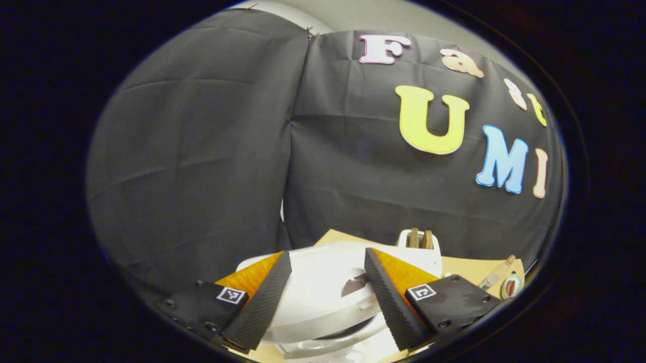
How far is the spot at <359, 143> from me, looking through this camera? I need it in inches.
Roughly 27.1in.
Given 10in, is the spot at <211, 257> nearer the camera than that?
No.
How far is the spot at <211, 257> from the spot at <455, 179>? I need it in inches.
Roughly 49.1in.
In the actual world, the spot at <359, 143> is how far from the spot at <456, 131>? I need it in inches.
Roughly 18.0in.
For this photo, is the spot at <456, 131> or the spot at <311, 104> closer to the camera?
The spot at <456, 131>.
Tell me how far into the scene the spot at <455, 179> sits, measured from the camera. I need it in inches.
Roughly 20.6in.
